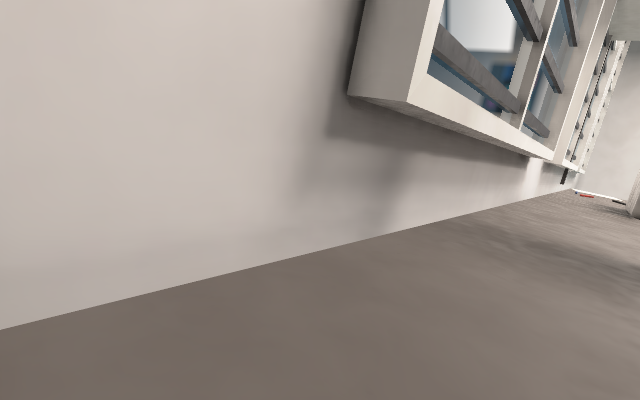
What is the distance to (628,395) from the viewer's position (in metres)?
0.16

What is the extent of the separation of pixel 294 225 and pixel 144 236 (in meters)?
0.17

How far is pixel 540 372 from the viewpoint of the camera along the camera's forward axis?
0.537 feet

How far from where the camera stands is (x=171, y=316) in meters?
0.15

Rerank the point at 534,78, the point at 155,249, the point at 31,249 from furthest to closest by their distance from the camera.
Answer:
the point at 534,78, the point at 155,249, the point at 31,249

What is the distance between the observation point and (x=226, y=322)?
0.507 feet

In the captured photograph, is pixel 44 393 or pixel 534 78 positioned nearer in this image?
pixel 44 393

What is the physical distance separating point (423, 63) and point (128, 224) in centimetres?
31.0

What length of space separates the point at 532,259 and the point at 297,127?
276 millimetres

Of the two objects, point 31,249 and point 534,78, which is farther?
point 534,78

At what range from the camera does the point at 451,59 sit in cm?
48.9

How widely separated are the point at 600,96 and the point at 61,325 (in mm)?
3601

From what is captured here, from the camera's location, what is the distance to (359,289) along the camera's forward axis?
213mm

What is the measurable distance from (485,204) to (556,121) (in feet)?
1.96

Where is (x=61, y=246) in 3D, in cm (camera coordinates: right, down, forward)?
(-16.6, 3.0, 22.7)

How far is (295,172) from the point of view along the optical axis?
37.9 centimetres

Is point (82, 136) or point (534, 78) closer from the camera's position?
point (82, 136)

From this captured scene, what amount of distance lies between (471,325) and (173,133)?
0.24m

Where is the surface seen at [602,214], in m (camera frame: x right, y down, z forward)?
(0.800, 0.041, 1.001)

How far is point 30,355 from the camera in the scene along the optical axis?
116 millimetres

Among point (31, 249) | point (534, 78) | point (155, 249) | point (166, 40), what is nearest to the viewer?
point (31, 249)

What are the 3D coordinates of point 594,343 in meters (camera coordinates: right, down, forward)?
(0.158, 0.083, 0.203)

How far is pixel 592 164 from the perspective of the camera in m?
5.03
